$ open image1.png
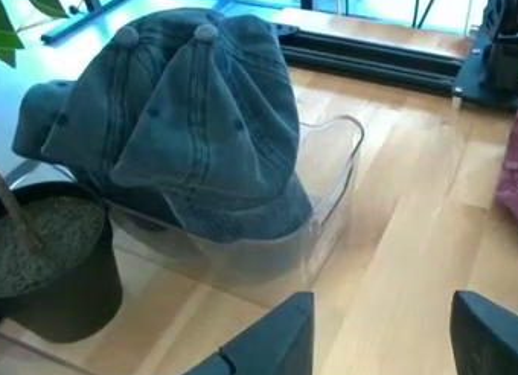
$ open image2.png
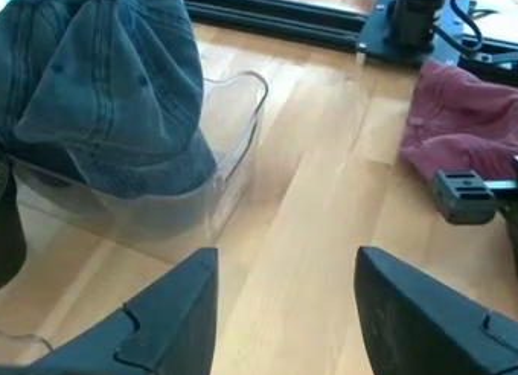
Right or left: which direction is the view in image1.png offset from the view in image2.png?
Left

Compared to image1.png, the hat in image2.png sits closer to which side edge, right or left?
Left

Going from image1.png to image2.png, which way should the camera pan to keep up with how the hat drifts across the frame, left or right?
Left

